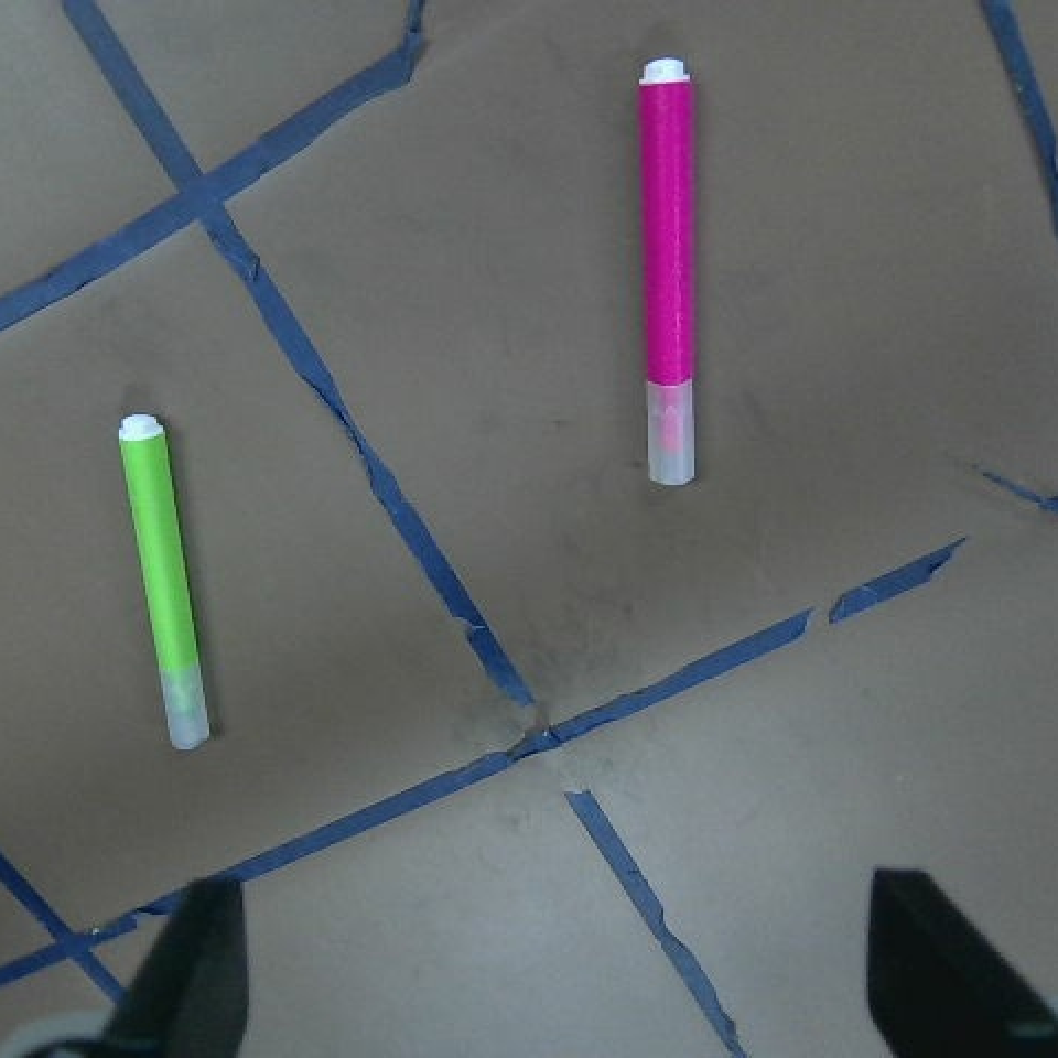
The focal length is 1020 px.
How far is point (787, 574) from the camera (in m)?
0.374
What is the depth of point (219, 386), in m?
0.354
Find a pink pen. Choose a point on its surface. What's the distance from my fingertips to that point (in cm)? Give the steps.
Where the fingertips would meet: pixel (553, 905), depth ≈ 16.0 cm
Pink pen: pixel (664, 89), depth ≈ 30.4 cm
Forward = object depth - fingertip depth = 30.4 - 16.0 = 14.4 cm
Right of the fingertips ≈ 4.3 cm
Down from the fingertips ≈ -18.9 cm
Straight-line distance = √(forward² + right² + down²) = √(14.4² + 4.3² + (-18.9)²) = 24.1 cm
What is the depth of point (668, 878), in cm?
42.9
